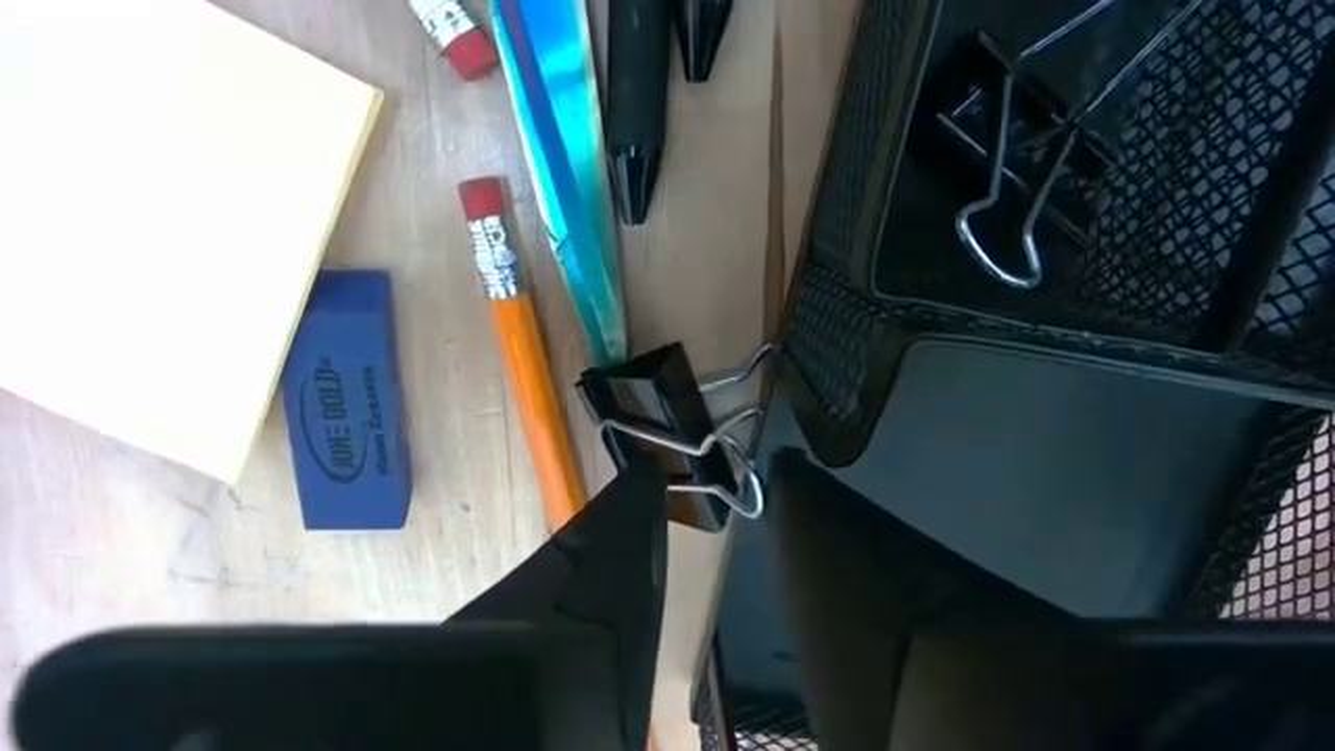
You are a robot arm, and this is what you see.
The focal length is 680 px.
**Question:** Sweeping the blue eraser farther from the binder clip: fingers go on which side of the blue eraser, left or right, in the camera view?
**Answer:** right

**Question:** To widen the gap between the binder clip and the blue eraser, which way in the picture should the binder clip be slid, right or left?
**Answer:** right

